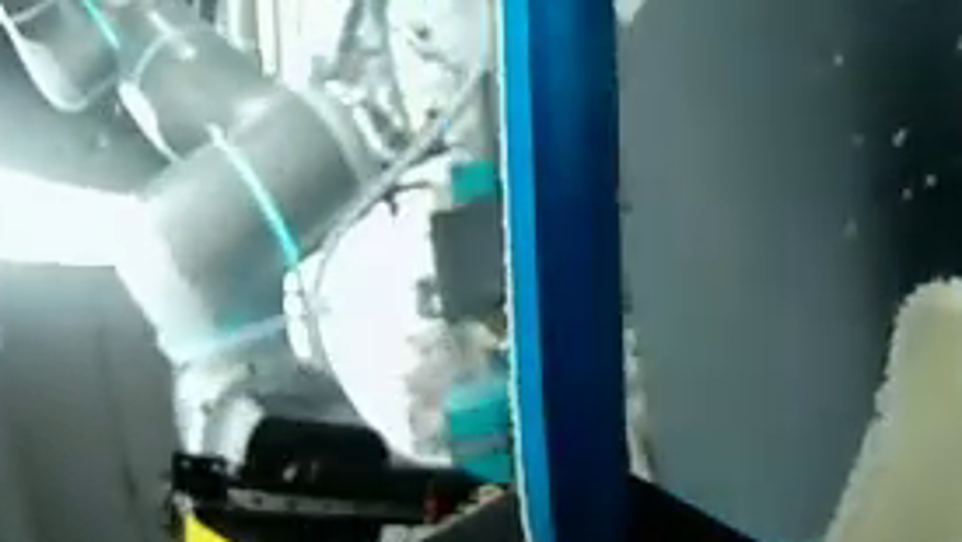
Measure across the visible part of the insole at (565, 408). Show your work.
True span ≈ 1.2 cm
Endpoints: (514, 411), (625, 405)
Span in pixels = √((625 − 514)² + (411 − 405)²) = 111 px
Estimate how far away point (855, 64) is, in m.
0.248
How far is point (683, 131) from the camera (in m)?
0.463
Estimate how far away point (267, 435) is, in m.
0.277
